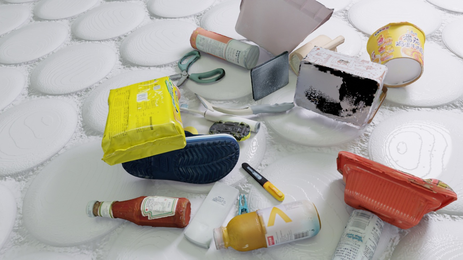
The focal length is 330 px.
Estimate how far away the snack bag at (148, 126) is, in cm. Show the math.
Edge pixels: (101, 146), (183, 127)
Physical span parallel to the image plane ≈ 17.8 cm
Apparent span = √((183 - 101)² + (146 - 127)²) = 84 px
Depth = focal length · physical span / apparent span = 330 · 17.8 / 84 = 69.9 cm
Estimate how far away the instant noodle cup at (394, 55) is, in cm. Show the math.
Edge pixels: (396, 22), (396, 87)
Physical span parallel to the image plane ≈ 16.4 cm
Apparent span = 87 - 22 = 65 px
Depth = focal length · physical span / apparent span = 330 · 16.4 / 65 = 83.3 cm
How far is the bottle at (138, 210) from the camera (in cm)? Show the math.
Edge pixels: (86, 207), (190, 213)
Physical span parallel to the image plane ≈ 20.7 cm
Apparent span = √((190 - 86)² + (213 - 207)²) = 104 px
Depth = focal length · physical span / apparent span = 330 · 20.7 / 104 = 65.7 cm
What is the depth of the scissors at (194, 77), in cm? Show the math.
Edge pixels: (169, 76), (224, 76)
Physical span parallel to the image plane ≈ 16.0 cm
Apparent span = 224 - 169 = 55 px
Depth = focal length · physical span / apparent span = 330 · 16.0 / 55 = 96.0 cm
